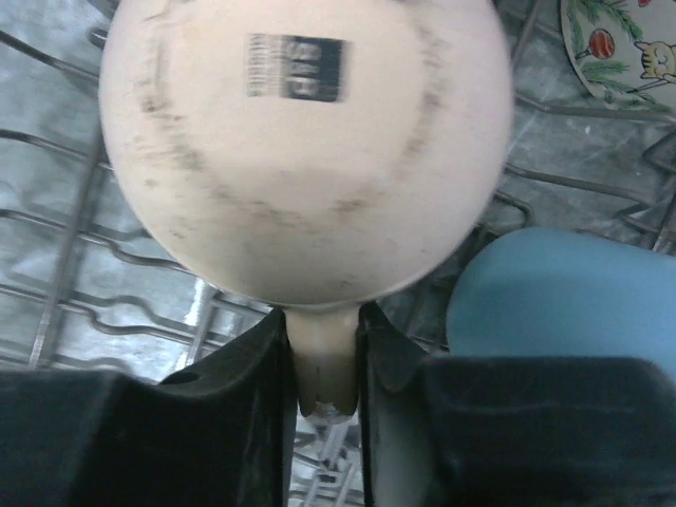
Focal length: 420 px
1. What's the depth of the surface at (160,340) in this frame, in m?
0.176 m from the camera.
2. I need to know: is the surface at (237,236) over 0.2 m from the camera? Return a boolean.
false
3. distance the surface at (271,75) and the surface at (160,340)
Answer in m.
My estimate is 0.137 m.
4. Which lies at the greater depth: the surface at (271,75) or the surface at (595,325)?
The surface at (595,325), by depth.
5. Could you estimate how far the surface at (429,68) is from the camera, in m?
I'd say 0.081 m.
6. does the surface at (267,340) sit further than 0.14 m away from the lens
Return a boolean.
false
7. How far away does the surface at (401,59) sit from the point where this was shot, in m?
That's 0.080 m.
